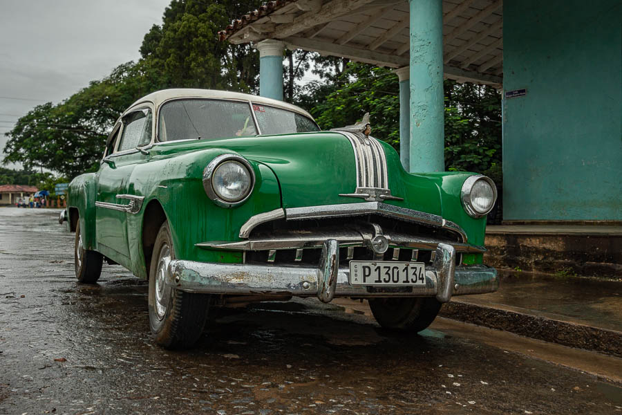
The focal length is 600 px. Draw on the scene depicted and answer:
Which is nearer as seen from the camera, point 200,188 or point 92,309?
point 200,188

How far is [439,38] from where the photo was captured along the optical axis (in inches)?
281

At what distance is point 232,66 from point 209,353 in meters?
22.6

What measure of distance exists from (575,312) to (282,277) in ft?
8.33

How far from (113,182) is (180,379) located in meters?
2.24

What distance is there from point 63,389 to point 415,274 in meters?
1.81

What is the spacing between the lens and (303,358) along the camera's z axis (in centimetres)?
334

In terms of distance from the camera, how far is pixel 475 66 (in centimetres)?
1248

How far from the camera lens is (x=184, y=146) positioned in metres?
3.94

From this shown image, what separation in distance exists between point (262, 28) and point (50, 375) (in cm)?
792

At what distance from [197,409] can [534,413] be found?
1439 mm

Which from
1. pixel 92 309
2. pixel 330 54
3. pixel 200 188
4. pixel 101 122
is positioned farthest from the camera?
pixel 101 122

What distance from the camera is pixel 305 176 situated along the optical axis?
3.29 m

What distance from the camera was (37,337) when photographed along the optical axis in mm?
3617

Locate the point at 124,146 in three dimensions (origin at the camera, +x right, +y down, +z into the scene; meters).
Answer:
(-1.65, -0.54, 5.26)

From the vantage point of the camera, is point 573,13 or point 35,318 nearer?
point 35,318

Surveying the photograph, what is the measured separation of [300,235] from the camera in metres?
3.13

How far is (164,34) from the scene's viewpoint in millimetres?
28781

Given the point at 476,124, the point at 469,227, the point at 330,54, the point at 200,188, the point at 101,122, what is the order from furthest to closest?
the point at 101,122
the point at 476,124
the point at 330,54
the point at 469,227
the point at 200,188

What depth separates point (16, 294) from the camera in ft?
16.7

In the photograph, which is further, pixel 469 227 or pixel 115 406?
pixel 469 227

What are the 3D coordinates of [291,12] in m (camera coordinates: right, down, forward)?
(-0.31, -3.06, 9.39)

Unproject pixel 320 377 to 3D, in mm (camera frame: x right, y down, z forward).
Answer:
(47, 847, 2984)
